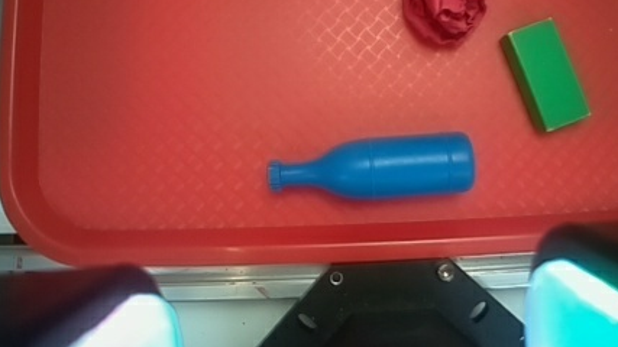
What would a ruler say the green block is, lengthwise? 2.4 inches or so.
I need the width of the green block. Probably around 1.3 inches.
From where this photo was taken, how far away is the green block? 10.8 inches, roughly.
